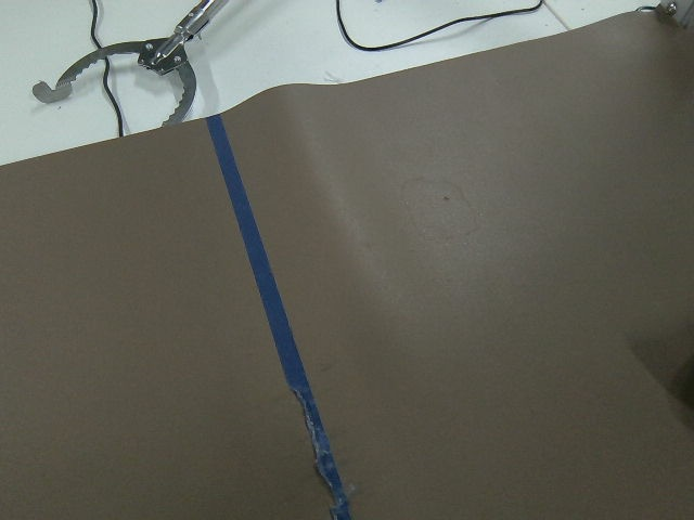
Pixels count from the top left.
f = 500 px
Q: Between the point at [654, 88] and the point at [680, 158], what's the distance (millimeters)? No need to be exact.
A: 67
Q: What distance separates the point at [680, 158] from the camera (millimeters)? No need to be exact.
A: 333
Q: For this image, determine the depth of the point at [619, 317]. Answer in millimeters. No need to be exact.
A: 276
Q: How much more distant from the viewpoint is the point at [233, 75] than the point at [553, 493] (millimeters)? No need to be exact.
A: 288
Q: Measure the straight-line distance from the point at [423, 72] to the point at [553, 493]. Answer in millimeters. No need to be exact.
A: 285
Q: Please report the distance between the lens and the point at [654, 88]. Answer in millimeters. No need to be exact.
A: 366
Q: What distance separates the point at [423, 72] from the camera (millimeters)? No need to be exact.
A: 369
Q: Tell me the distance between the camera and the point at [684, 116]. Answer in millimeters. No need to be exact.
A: 352
